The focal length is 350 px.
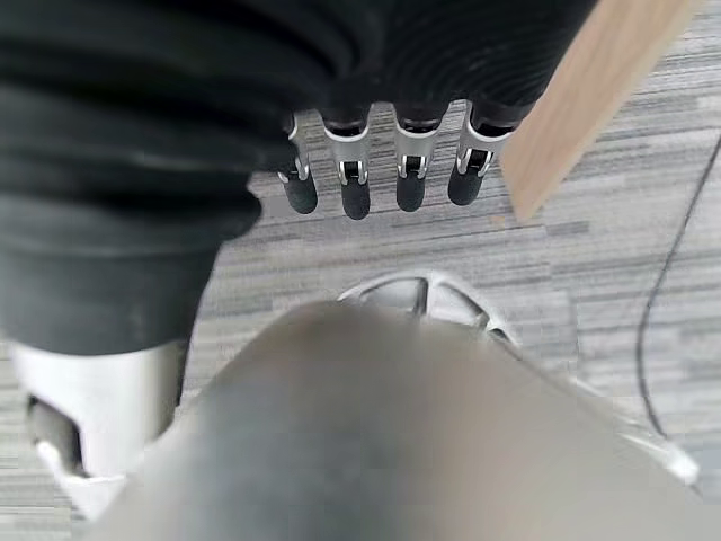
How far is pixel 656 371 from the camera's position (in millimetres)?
563

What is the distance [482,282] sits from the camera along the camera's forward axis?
2.016 feet

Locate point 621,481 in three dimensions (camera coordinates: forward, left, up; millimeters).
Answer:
(79, -63, -44)

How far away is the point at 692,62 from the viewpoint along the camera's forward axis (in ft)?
2.04

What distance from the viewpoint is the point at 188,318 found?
7.2cm

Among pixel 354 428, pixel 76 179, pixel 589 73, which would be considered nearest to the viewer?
pixel 76 179

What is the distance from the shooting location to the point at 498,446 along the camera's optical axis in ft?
0.34

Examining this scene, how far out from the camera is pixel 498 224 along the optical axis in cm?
62.5

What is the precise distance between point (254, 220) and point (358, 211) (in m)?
0.13

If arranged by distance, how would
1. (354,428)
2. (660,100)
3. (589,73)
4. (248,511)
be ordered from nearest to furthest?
(248,511) → (354,428) → (589,73) → (660,100)

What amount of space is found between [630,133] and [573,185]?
137 millimetres

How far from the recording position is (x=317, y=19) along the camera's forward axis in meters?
0.05

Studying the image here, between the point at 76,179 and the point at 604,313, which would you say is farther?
the point at 604,313

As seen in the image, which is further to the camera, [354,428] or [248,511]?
[354,428]

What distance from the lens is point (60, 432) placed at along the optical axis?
0.07 m

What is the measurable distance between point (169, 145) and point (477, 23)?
0.06 metres

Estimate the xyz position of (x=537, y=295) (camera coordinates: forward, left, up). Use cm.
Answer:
(59.9, -33.0, -1.4)

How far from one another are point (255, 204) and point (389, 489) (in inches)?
2.83

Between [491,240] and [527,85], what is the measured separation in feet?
1.92

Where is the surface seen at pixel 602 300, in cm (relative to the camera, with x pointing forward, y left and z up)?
(58.5, -42.9, -2.1)

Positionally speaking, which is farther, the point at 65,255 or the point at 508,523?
the point at 508,523

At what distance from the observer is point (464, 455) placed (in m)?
0.10

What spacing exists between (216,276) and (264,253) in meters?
0.10
